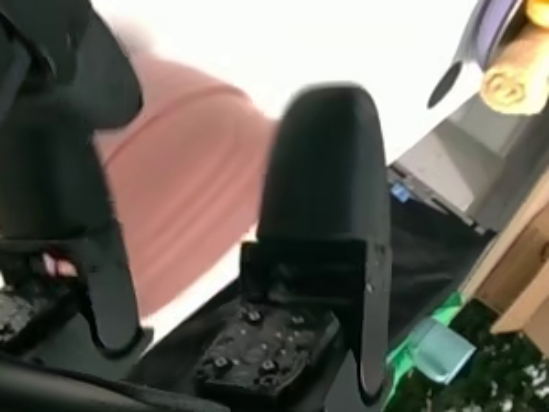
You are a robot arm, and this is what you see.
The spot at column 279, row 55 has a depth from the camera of 0.468 meters.
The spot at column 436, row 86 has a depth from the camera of 0.741 meters.
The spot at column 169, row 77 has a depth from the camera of 0.311 meters.
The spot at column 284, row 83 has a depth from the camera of 0.498 meters.
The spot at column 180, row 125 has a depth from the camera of 0.298 meters.
